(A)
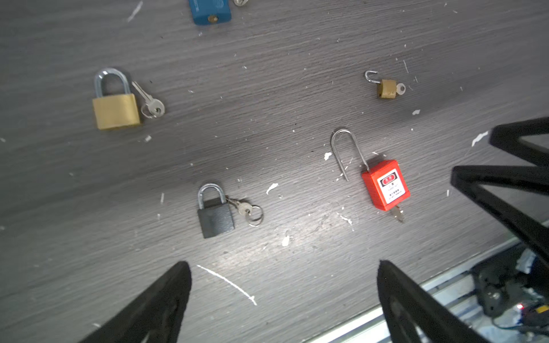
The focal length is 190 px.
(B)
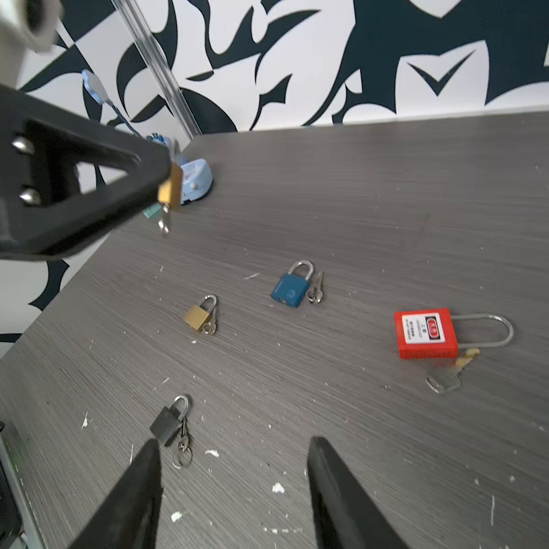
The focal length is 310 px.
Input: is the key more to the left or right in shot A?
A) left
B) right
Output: A
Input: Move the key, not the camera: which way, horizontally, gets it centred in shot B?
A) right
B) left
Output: B
